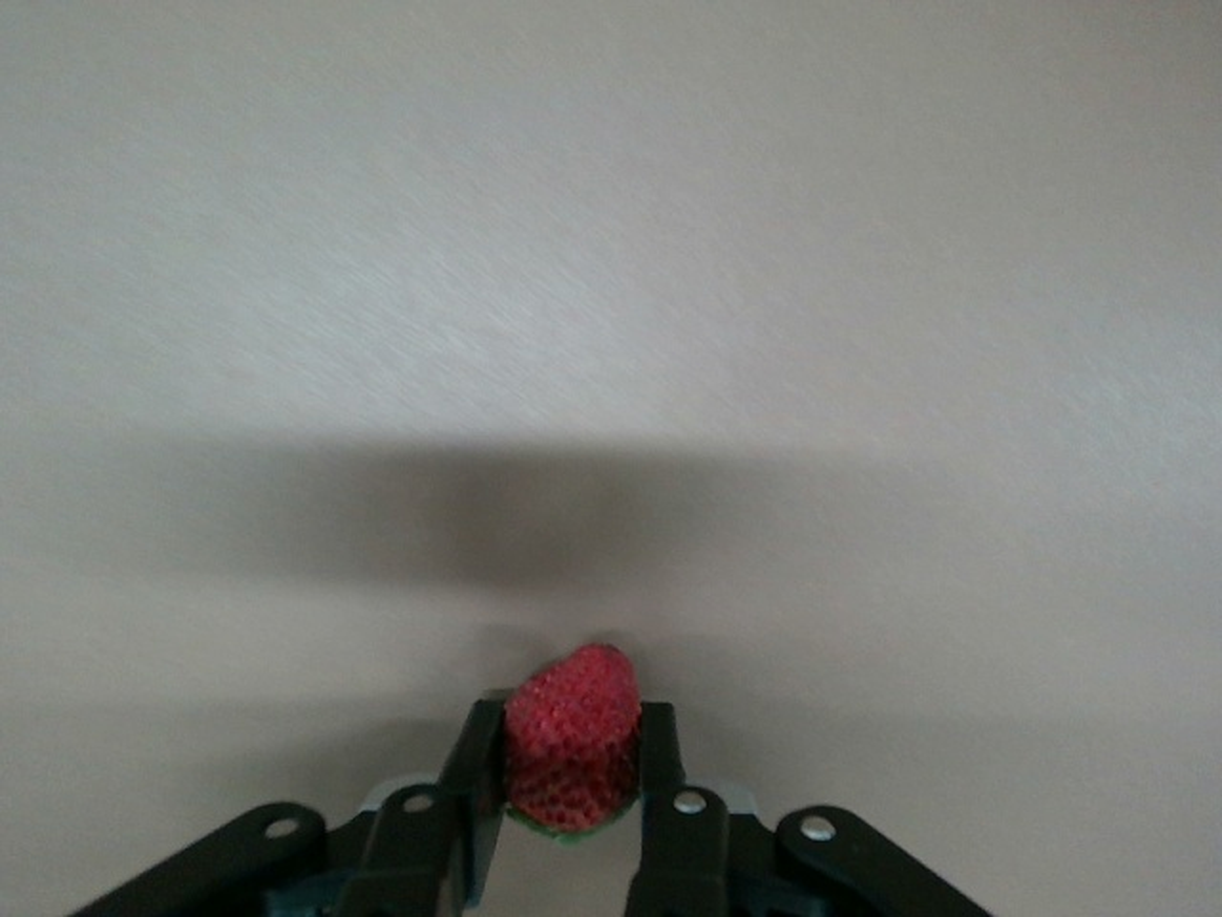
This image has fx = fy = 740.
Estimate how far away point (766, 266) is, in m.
0.158
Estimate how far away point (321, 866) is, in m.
0.108
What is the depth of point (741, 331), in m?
0.158
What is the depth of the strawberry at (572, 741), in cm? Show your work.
Actual size ≈ 3.3 cm
Edges: (572, 652), (572, 833)
Apparent size = 833 − 652 = 181 px
Distance from the camera = focal length × actual size ÷ apparent size = 740 × 3.3 ÷ 181 = 13.5 cm
